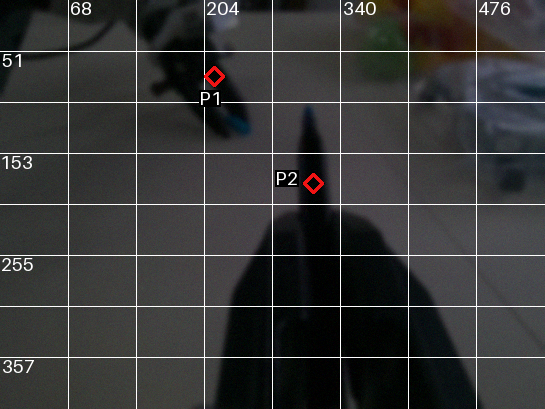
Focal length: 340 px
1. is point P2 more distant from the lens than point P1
No.
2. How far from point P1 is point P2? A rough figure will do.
Best guess: 12 inches.
